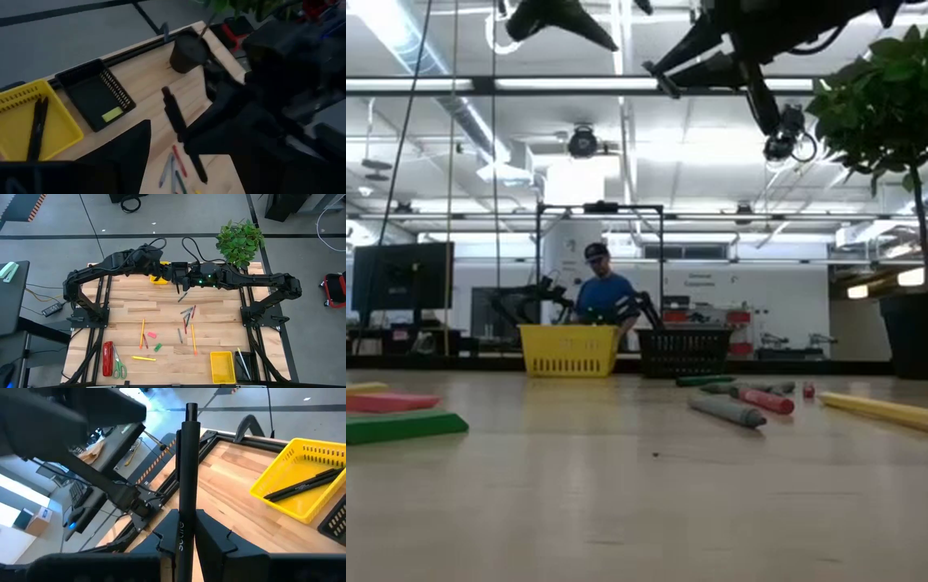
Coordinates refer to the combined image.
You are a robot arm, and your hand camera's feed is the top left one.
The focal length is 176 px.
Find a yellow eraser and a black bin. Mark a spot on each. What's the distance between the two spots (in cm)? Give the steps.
Yellow eraser: pixel (112, 114), depth: about 43.1 cm
Black bin: pixel (90, 86), depth: about 44.0 cm
Difference across the image: about 9.3 cm
Depth difference = 44.0 - 43.1 = 0.9 cm
Straight-line distance = sqrt(difference across the image^2 + depth difference^2) = sqrt(9.3^2 + 0.9^2) = 9.3 cm
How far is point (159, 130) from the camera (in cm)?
47.5
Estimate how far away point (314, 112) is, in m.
0.176
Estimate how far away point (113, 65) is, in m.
0.489
